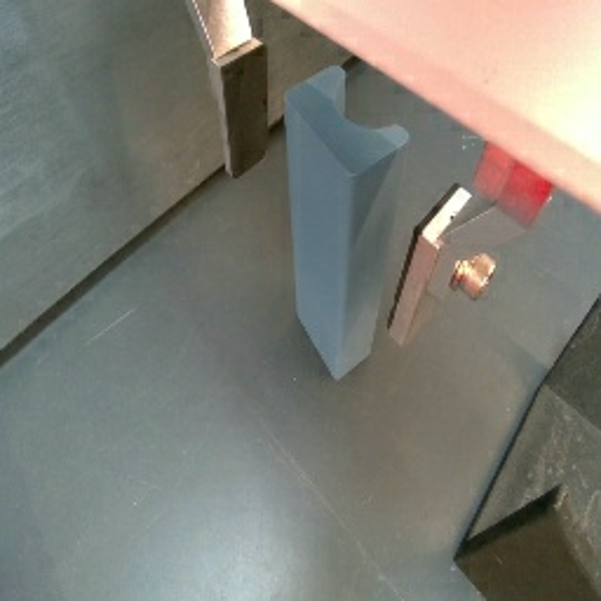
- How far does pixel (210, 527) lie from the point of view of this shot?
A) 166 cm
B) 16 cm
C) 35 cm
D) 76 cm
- B
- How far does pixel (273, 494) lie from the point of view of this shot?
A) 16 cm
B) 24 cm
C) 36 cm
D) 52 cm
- A
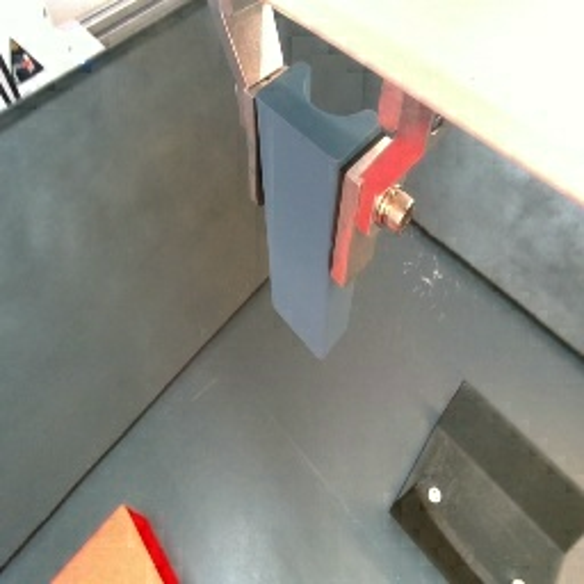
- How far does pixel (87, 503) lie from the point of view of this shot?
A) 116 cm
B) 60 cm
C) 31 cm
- C
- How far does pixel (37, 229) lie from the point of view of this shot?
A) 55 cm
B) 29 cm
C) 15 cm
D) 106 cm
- B
